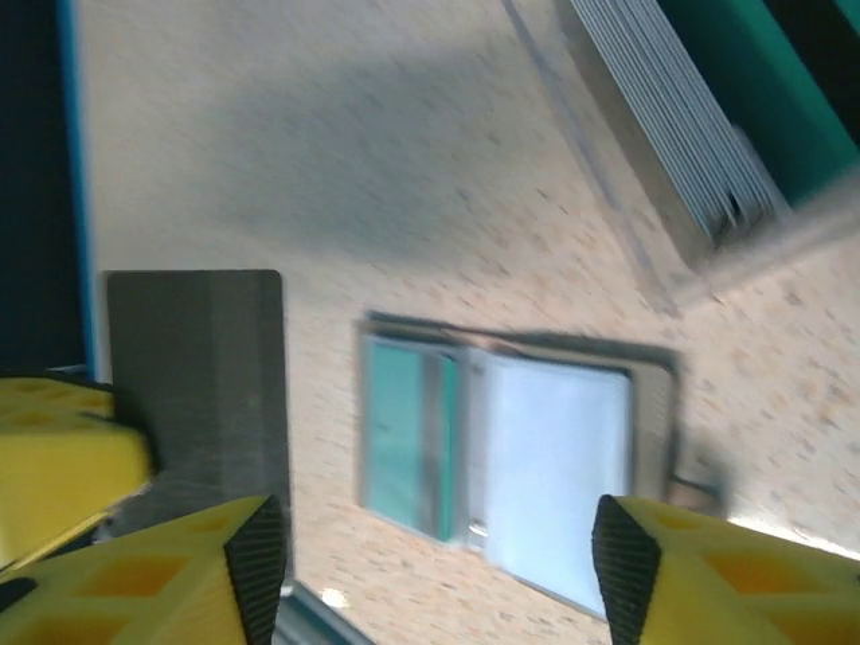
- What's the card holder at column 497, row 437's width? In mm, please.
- ~101mm
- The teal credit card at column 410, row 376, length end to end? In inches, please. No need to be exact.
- ~4in
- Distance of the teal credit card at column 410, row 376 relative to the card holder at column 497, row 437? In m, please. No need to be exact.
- ~0.05m
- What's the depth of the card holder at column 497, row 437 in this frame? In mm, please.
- ~218mm
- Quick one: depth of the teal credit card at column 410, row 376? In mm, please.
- ~243mm
